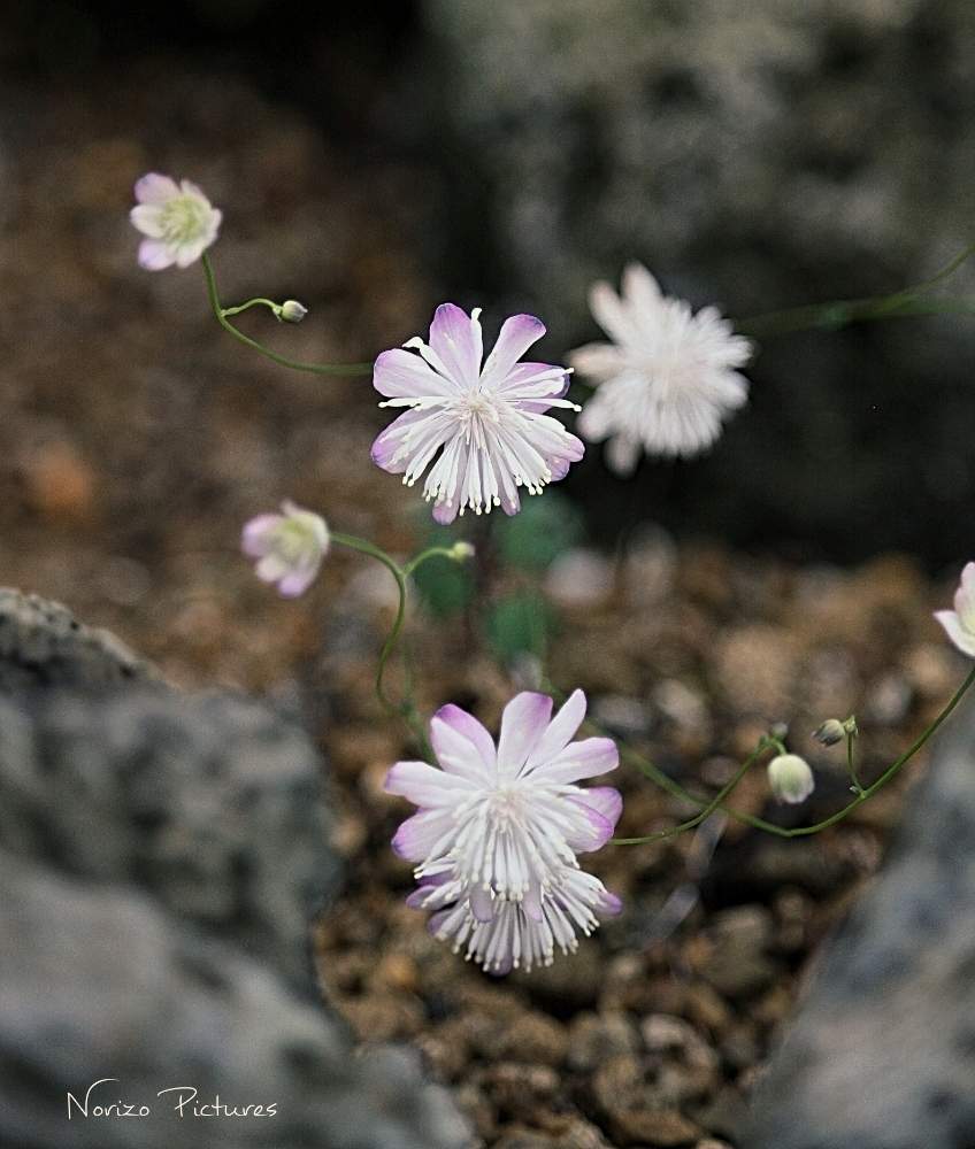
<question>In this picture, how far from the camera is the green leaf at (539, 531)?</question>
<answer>roughly 7.1 inches</answer>
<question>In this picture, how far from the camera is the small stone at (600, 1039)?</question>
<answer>roughly 6.0 inches</answer>
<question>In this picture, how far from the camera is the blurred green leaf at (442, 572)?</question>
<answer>roughly 7.2 inches</answer>
